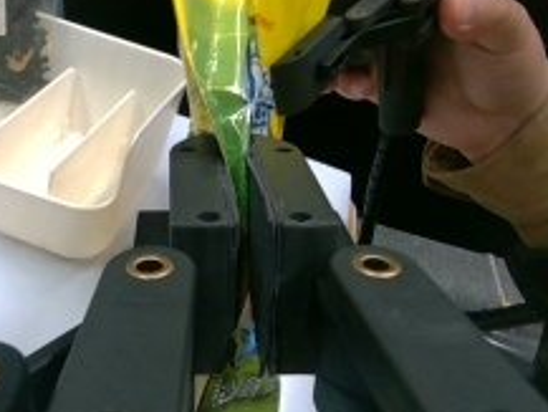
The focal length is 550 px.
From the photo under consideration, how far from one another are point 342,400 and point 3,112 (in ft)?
1.233

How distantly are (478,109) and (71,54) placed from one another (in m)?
0.272

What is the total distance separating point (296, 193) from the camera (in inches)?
3.72

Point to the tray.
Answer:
(29, 163)

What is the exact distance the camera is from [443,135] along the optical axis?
1.109 feet

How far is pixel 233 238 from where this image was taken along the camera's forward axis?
0.284 ft

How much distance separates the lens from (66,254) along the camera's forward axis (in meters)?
0.321

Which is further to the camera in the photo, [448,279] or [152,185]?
[448,279]

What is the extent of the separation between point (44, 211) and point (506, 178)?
0.265m

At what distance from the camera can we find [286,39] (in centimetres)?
20.9

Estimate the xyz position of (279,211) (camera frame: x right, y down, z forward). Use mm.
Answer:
(1, 1, 88)

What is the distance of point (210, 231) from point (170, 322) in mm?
22

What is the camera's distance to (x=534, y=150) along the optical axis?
323 millimetres

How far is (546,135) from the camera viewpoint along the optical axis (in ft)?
1.040

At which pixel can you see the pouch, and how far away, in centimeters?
(236,132), 11.1 centimeters

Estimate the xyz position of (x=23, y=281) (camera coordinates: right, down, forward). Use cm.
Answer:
(-14.7, 4.5, 30.5)

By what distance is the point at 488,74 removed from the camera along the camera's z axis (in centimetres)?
28.4

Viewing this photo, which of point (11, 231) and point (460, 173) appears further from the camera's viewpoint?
point (460, 173)

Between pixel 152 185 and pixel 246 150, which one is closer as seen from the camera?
pixel 246 150
